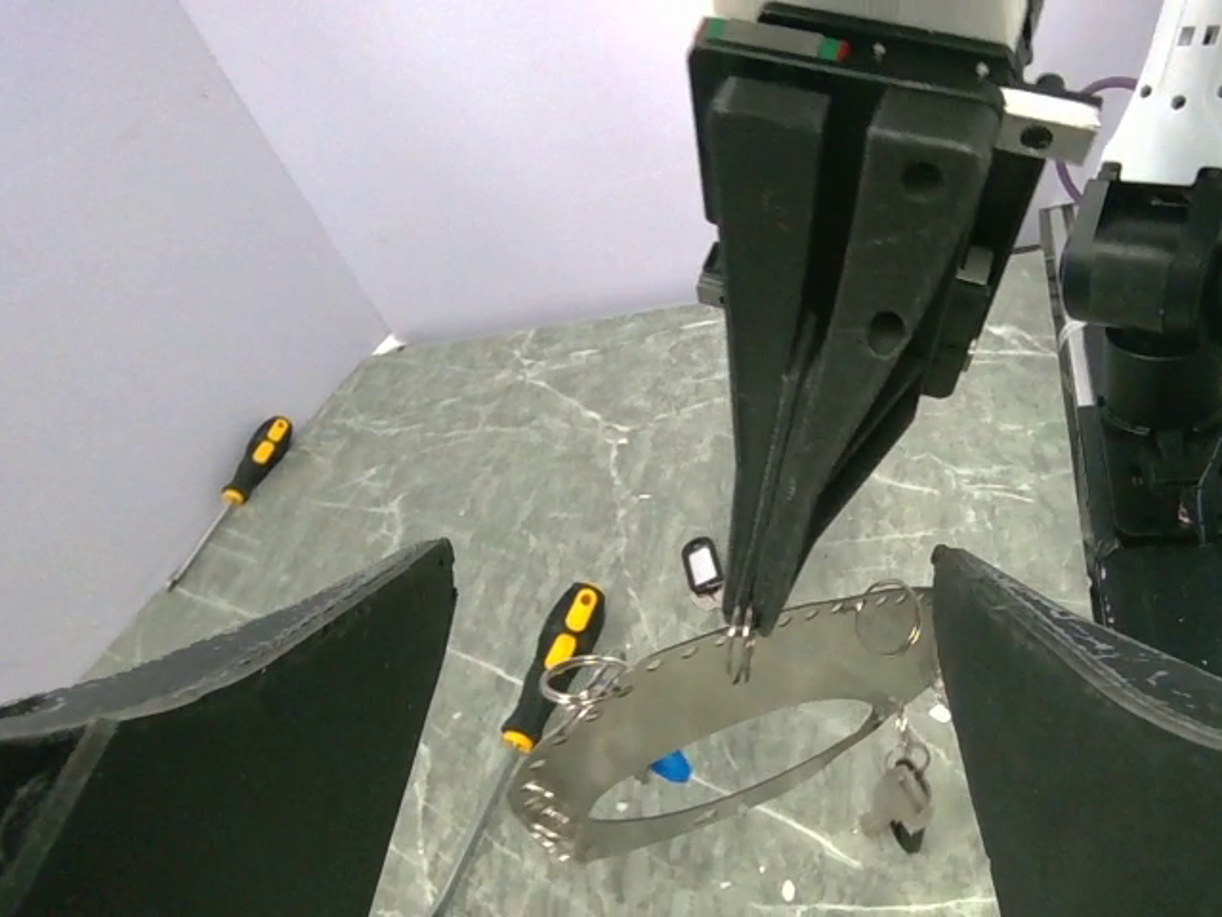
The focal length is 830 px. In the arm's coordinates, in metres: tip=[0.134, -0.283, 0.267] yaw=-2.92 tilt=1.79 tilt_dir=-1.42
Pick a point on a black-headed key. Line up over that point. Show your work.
Black-headed key: pixel (699, 564)
Spot straight below the gripper: below the picture
Error right in the picture ~ -0.087 m
Error up in the picture ~ 0.256 m
Picture right, in the arm's axes = (cos(yaw), sin(yaw)) = (cos(-2.92), sin(-2.92)) = (-0.976, -0.220)
Picture up, in the arm's axes = (-sin(yaw), cos(yaw)) = (0.220, -0.976)
Move = error right * picture right + error up * picture up = -0.087 * (-0.976, -0.220) + 0.256 * (0.220, -0.976) = (0.141, -0.231) m
New position = tip + move = (0.134, -0.283) + (0.141, -0.231) = (0.275, -0.514) m
Distance to move = sqrt(0.141**2 + (-0.231)**2) = 0.271 m
Lined up to begin with (within 0.02 m)? 0.271 >= 0.02, so no
